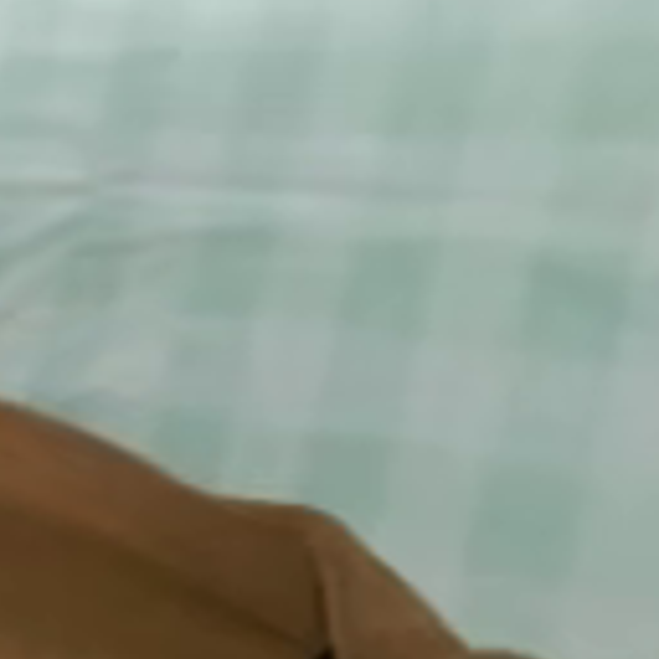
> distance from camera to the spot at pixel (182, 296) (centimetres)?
52.3 centimetres.
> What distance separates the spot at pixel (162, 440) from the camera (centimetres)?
50.9 centimetres.
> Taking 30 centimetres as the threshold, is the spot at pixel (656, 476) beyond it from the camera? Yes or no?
Yes.
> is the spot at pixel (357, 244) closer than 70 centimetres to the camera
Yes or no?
Yes.
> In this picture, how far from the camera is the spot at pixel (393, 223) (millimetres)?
479 millimetres.
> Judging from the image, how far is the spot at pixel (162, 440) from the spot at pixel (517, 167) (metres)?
0.188 metres.
